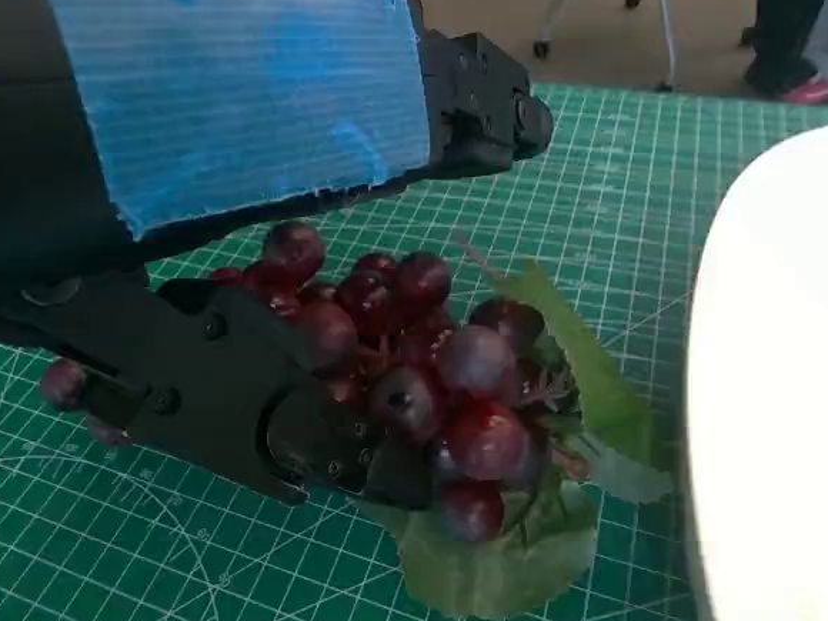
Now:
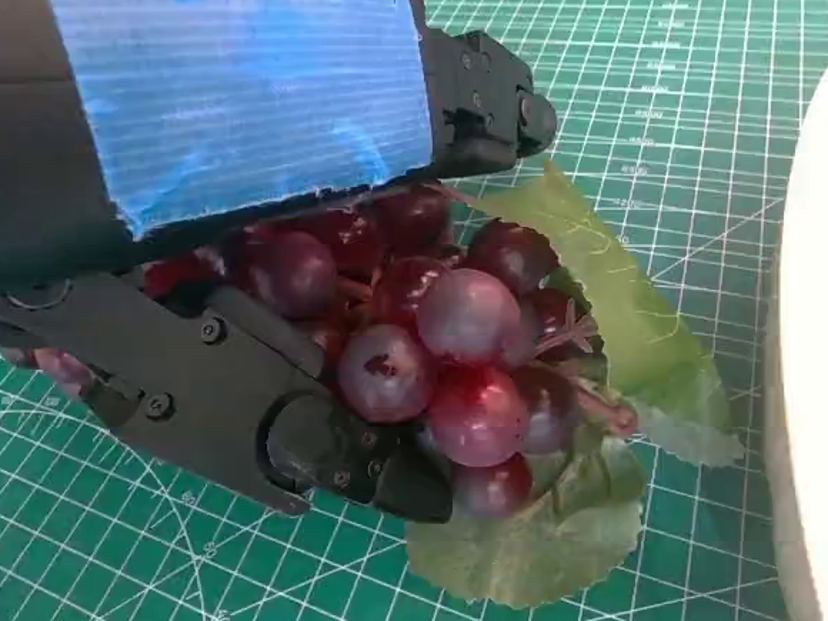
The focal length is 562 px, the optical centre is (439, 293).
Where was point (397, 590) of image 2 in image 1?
[390, 610]
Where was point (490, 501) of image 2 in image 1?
[470, 529]
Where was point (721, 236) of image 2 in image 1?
[655, 314]
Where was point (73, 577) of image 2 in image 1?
[97, 607]
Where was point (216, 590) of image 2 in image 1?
[231, 614]
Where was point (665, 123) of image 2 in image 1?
[611, 217]
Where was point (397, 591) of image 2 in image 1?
[391, 611]
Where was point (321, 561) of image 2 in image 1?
[325, 587]
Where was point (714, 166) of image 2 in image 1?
[649, 255]
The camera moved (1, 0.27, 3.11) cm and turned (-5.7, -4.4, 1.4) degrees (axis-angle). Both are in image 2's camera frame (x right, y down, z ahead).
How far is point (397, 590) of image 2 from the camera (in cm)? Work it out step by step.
Same point in image 1: (390, 610)
Lens distortion: small
Without the rotation = (390, 610) rotated by (5.7, 4.4, -1.4) degrees = (441, 540)
Disparity in y = 540 - 590 = -50 px
Pixels from centre = 540 - 293 = 247 px
Depth = (focal length * move down - pixels from centre * move ahead) / disparity = (562 * 0.27 - 247 * 3.11) / (-50) = (151.74 - 768.17) / (-50) = -616.43 / (-50) = 12.3 cm
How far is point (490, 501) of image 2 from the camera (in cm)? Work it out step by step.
Same point in image 1: (470, 529)
Lens distortion: small
Without the rotation = (470, 529) rotated by (5.7, 4.4, -1.4) degrees = (517, 466)
Disparity in y = 466 - 501 = -35 px
Pixels from centre = 466 - 293 = 173 px
Depth = (focal length * move down - pixels from centre * move ahead) / disparity = (562 * 0.27 - 173 * 3.11) / (-35) = (151.74 - 538.03) / (-35) = -386.29 / (-35) = 11.0 cm
